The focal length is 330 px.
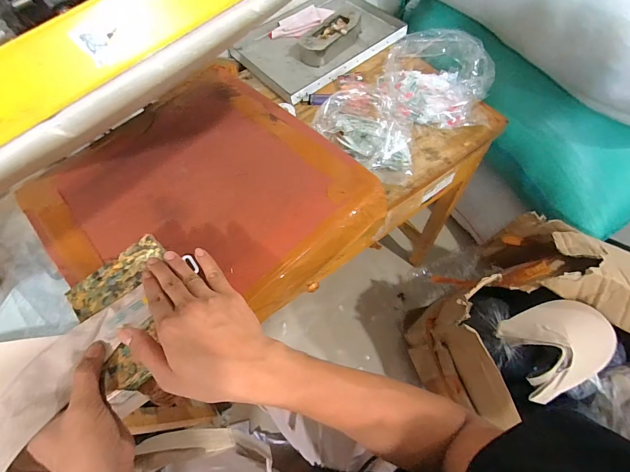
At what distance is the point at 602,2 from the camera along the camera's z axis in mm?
629

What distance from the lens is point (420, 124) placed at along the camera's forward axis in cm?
65.8

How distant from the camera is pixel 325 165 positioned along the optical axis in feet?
1.506

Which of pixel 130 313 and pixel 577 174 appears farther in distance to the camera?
pixel 577 174

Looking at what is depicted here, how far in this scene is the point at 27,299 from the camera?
1.743ft

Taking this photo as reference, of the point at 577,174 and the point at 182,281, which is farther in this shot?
the point at 577,174

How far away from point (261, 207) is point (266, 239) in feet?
0.165

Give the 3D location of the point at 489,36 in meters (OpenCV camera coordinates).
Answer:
(0.441, -0.507, 0.825)

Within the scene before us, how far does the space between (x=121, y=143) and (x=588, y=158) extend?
1047 mm

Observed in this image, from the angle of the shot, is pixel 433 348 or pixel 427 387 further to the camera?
pixel 427 387

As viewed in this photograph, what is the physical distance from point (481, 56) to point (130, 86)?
65.4 centimetres

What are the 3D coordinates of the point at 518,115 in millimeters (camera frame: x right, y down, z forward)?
(553, -328, 888)

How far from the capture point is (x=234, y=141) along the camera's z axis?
1.622 feet

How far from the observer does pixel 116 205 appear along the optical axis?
1.506ft

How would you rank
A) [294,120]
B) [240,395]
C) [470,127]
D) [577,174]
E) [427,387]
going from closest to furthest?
[240,395]
[294,120]
[470,127]
[577,174]
[427,387]

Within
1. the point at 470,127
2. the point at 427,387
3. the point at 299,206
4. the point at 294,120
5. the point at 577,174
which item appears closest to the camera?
the point at 299,206

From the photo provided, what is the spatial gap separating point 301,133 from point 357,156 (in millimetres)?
125

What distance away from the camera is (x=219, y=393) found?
270 millimetres

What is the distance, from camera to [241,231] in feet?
1.378

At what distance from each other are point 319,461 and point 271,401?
1.203 feet

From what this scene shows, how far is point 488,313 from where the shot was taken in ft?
2.549

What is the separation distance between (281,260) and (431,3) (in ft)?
3.282

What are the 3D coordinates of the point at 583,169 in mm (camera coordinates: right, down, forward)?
(696, -172, 843)
